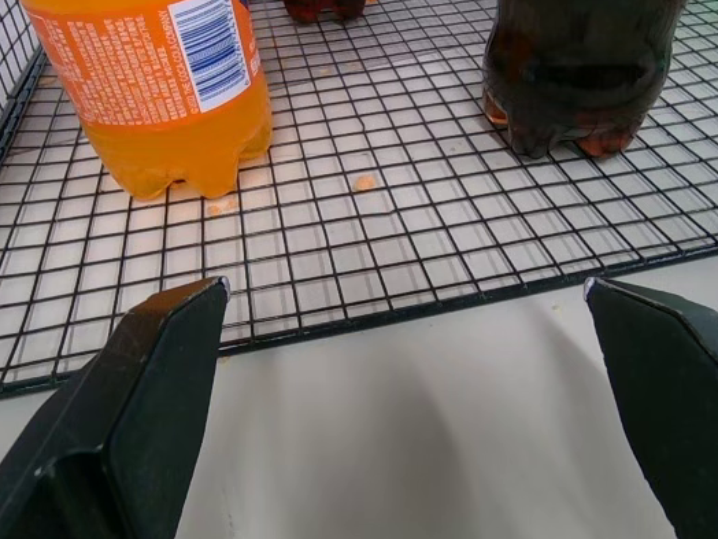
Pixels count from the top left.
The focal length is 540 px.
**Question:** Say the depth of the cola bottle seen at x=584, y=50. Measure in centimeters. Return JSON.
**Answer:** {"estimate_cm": 16.6}

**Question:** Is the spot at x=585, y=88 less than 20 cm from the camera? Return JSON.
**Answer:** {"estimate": true}

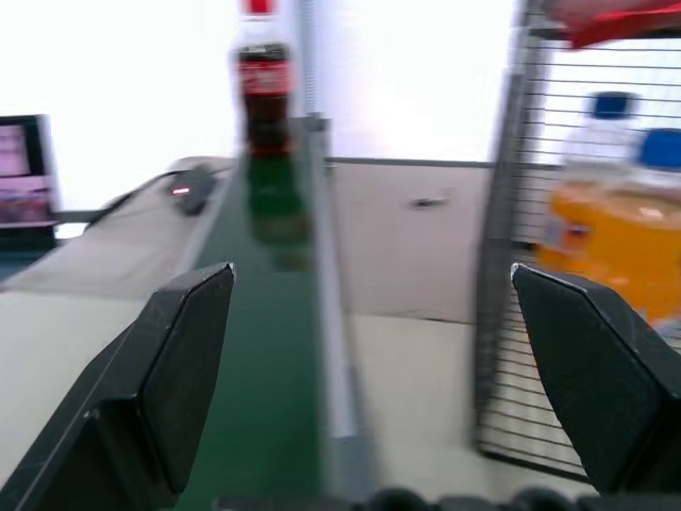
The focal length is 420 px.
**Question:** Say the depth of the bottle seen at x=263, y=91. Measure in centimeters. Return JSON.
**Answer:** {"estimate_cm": 46.4}

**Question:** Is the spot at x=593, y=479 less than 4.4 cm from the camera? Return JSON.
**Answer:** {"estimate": false}

